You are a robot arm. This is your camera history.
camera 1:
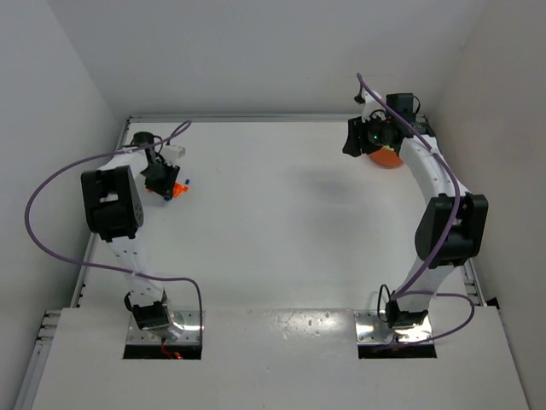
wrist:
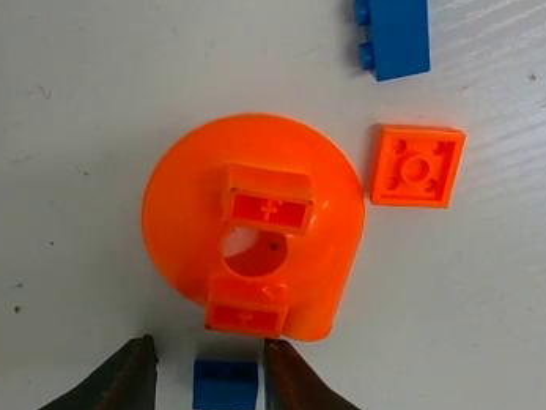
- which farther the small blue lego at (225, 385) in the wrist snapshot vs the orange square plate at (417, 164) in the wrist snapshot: small blue lego
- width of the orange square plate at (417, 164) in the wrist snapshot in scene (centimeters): 1.6
